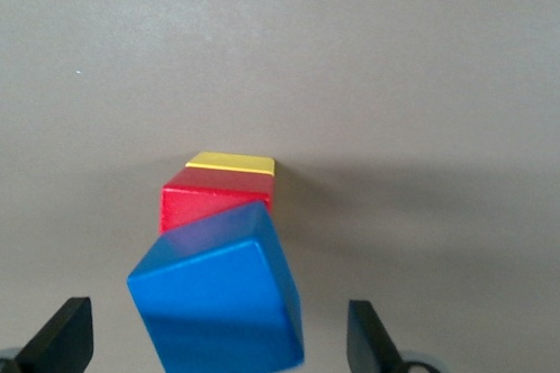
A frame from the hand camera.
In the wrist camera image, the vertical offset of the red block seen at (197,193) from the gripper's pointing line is four centimetres up.
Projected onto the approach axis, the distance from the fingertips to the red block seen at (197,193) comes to three centimetres.
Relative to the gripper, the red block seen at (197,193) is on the left.
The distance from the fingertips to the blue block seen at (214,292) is two centimetres.
